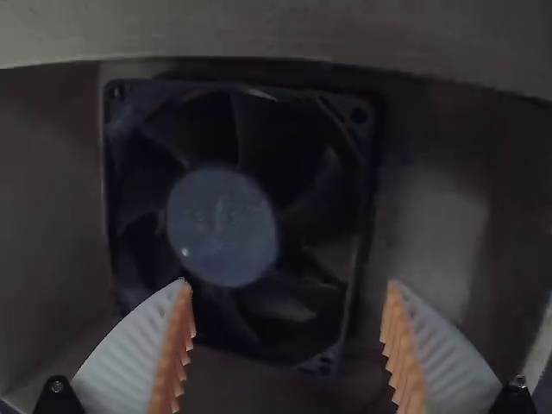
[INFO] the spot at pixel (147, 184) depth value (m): 0.170
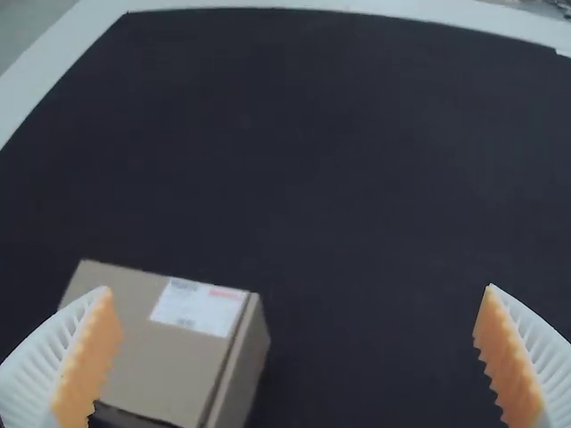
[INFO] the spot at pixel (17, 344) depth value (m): 0.473
